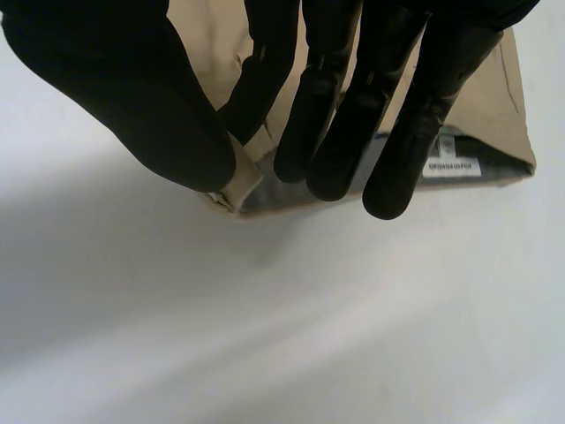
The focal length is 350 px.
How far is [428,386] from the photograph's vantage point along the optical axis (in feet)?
0.942

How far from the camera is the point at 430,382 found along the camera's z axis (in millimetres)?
288

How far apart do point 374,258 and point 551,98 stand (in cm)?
33.7

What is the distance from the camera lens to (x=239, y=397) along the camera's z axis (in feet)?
0.759

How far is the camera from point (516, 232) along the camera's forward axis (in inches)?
13.22

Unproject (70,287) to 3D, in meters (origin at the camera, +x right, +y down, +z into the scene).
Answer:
(-0.124, 0.046, 0.204)

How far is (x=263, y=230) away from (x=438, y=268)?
0.526 feet

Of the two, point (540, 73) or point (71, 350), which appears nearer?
point (71, 350)

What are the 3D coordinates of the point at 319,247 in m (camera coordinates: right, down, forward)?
(0.030, 0.029, 0.260)

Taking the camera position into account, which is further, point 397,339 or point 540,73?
point 540,73

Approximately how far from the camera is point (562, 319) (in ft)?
1.137

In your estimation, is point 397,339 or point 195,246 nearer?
point 195,246

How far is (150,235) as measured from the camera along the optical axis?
0.719ft

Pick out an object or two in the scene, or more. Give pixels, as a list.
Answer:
- white label (452, 165)

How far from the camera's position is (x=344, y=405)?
259 millimetres

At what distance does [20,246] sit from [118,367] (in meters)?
0.092

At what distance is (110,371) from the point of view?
0.208 m

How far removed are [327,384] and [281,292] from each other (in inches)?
3.08
